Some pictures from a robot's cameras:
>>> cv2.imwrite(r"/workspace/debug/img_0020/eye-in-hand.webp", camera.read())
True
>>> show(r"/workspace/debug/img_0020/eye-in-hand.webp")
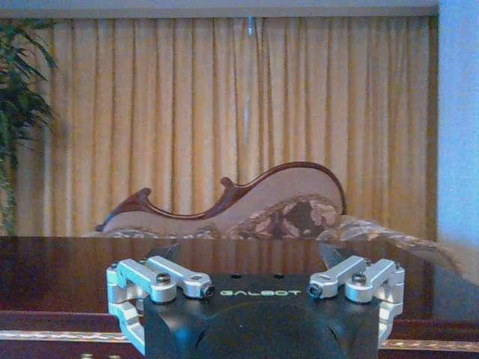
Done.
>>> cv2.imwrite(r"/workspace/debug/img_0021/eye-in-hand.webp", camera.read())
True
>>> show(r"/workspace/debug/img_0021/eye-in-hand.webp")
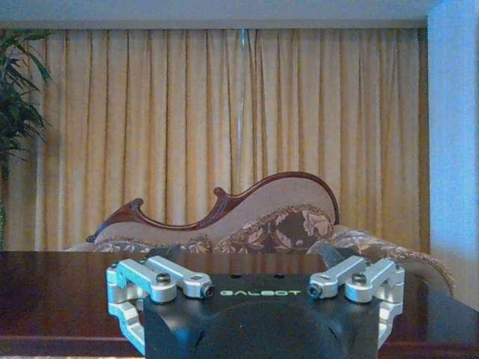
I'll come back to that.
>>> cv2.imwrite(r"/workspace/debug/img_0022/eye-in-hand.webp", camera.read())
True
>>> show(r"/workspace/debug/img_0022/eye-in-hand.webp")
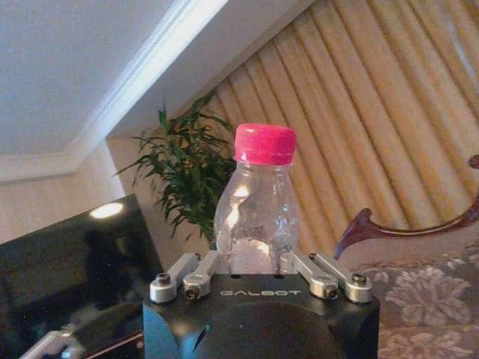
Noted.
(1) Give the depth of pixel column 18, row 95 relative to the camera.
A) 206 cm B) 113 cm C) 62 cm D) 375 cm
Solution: A
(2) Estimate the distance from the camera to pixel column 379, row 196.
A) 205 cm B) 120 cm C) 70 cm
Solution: A
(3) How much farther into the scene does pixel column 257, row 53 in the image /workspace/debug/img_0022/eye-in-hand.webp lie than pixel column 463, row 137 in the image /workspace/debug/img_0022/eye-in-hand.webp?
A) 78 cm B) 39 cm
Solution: A
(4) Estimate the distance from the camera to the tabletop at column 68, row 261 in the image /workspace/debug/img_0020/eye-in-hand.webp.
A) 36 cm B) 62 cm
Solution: B
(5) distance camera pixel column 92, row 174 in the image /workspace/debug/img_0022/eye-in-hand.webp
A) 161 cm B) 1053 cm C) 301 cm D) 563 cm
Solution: C
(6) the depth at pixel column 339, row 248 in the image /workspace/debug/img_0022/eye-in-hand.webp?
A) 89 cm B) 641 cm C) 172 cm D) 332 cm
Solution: C
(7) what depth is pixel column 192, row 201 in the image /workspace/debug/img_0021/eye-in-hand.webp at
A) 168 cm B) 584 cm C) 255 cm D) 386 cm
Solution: C
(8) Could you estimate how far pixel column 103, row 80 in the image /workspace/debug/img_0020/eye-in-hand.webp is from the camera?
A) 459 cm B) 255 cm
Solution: B
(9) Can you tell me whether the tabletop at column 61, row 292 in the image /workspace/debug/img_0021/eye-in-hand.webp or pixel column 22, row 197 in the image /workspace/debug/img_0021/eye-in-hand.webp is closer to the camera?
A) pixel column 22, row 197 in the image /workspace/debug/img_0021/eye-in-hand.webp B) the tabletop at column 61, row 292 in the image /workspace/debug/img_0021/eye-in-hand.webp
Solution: B
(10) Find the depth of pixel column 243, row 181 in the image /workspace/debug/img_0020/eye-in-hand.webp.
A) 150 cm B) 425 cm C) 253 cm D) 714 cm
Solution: C
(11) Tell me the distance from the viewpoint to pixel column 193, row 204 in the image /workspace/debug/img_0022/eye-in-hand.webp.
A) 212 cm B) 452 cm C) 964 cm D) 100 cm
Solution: A
